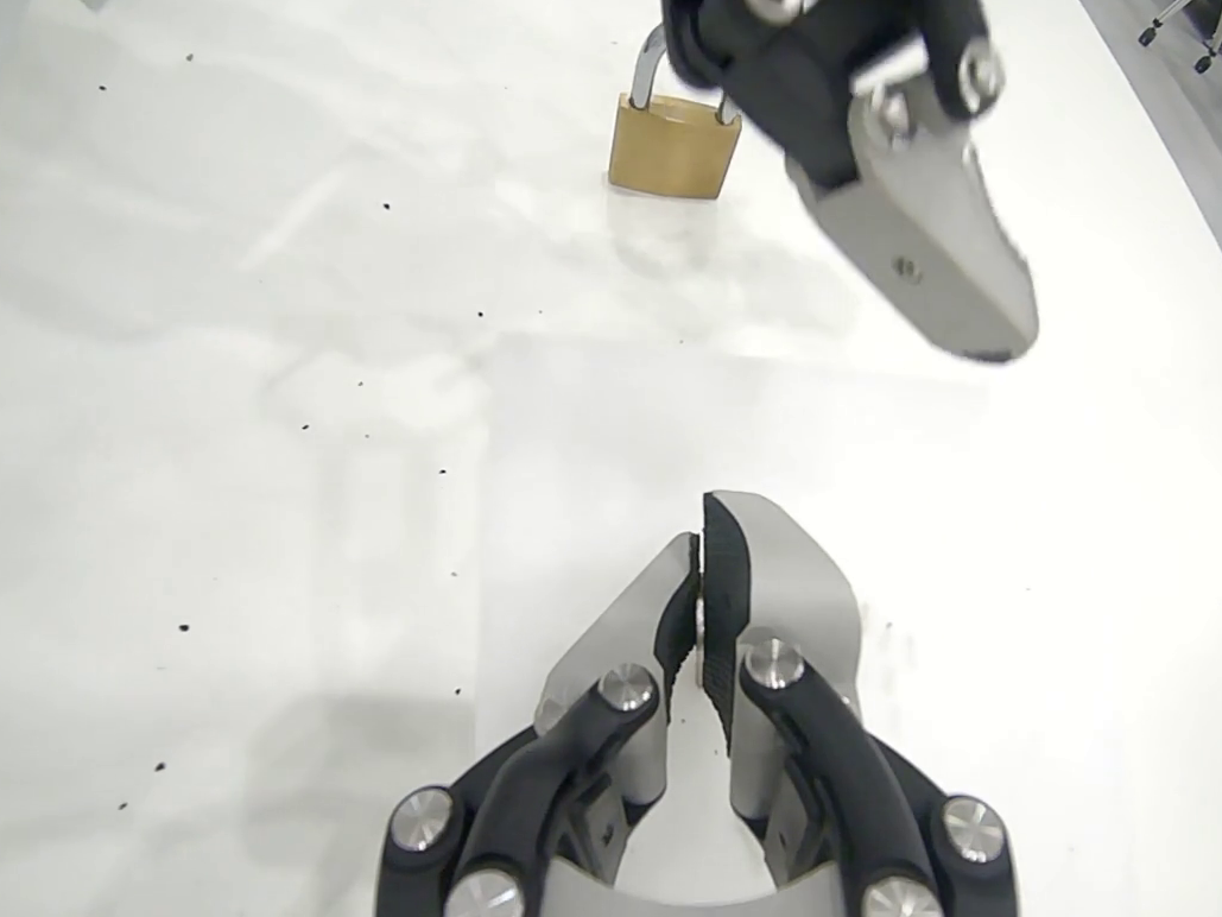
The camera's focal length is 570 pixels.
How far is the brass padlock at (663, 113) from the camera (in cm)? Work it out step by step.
True size ~ 4.4 cm
Edge pixels: (619, 102), (739, 132)
Size in pixels = sqrt((739 - 619)**2 + (132 - 102)**2) = 124 px
Depth = focal length * true size / size in pixels = 570 * 4.4 / 124 = 20.2 cm
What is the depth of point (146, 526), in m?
0.144
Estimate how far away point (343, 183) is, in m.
0.190
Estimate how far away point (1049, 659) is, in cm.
20.0
